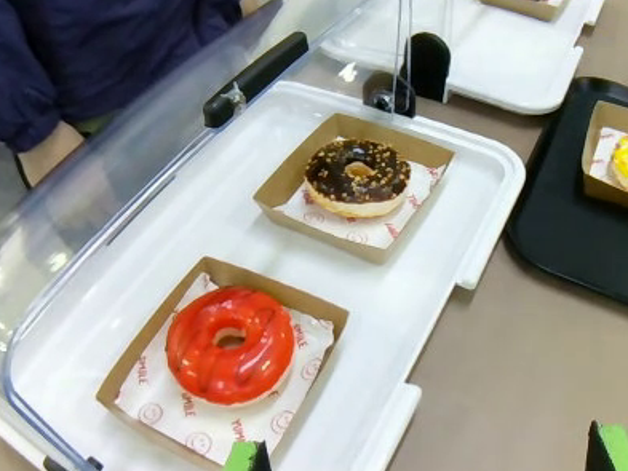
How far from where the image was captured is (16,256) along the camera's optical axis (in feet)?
0.90

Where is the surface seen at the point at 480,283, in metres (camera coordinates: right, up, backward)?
(0.137, -0.039, -0.466)

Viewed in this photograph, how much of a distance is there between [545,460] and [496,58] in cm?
52.3

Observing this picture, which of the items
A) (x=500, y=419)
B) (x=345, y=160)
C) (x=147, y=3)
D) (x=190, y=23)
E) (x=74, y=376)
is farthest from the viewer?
(x=190, y=23)

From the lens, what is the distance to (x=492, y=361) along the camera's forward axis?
0.41 meters

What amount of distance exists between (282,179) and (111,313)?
19.2cm

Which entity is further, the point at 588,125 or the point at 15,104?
the point at 588,125

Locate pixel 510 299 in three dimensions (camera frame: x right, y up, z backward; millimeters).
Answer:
(160, -52, -452)

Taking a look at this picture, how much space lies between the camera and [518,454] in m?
0.36

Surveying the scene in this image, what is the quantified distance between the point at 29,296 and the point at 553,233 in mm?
430

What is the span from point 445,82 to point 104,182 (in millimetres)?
433

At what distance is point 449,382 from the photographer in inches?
16.02

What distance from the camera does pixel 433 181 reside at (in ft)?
1.74

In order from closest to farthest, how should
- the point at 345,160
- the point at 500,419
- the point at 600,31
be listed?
the point at 500,419 → the point at 345,160 → the point at 600,31

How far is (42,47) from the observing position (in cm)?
57.1

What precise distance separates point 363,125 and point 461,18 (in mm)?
334

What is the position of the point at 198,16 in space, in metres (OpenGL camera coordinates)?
(-0.148, 0.273, -0.683)

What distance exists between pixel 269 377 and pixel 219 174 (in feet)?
0.81

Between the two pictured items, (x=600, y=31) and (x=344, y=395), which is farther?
(x=600, y=31)

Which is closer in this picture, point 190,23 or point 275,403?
point 275,403

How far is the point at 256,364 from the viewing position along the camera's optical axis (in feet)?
1.27

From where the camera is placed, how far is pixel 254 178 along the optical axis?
563mm

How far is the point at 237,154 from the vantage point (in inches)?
23.17
